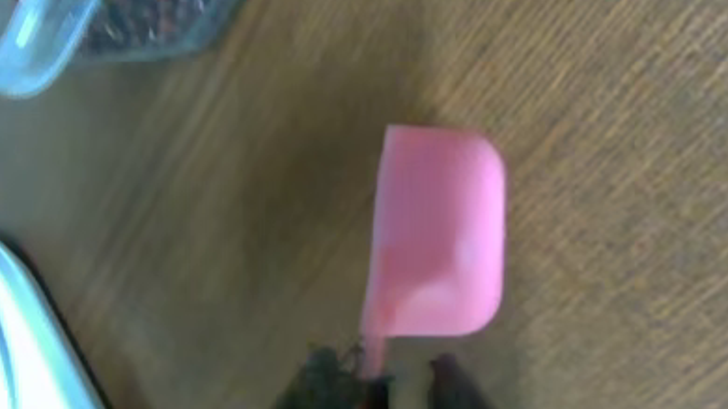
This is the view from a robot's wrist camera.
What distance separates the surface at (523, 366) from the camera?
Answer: 16.2 centimetres.
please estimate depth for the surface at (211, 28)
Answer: 20.7 centimetres.
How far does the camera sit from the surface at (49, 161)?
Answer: 29.6 centimetres.
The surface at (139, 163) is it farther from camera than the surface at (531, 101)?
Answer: Yep.
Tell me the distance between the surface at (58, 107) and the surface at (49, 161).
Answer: 2.8 centimetres.
